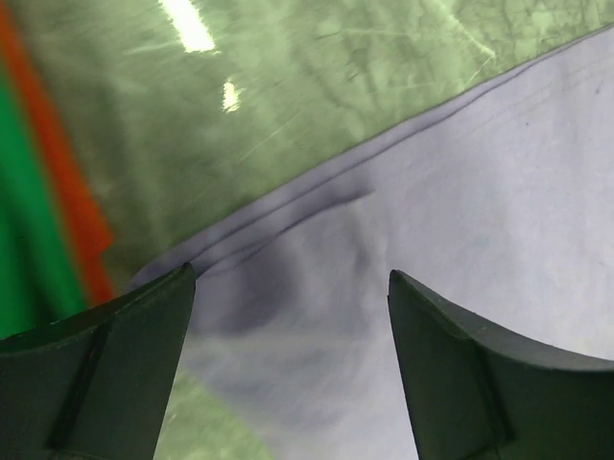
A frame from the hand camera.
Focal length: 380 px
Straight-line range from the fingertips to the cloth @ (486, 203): twelve centimetres.
